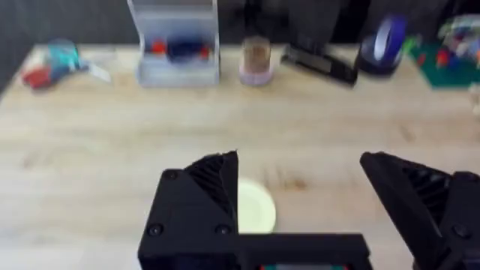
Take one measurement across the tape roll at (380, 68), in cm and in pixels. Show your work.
Real size ≈ 9.2 cm
Opposite edges: (360, 49), (395, 70)
Apparent size = sqrt((395 - 360)^2 + (70 - 49)^2) = 41 px
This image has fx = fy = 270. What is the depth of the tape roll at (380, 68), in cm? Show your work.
Distance from the camera = focal length * real size / apparent size = 270 * 9.2 / 41 = 60.6 cm
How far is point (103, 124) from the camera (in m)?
0.549
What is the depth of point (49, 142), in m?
0.521
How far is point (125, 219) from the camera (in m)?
0.436
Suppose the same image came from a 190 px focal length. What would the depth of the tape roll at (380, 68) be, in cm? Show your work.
Distance from the camera = focal length * real size / apparent size = 190 * 9.2 / 41 = 42.6 cm
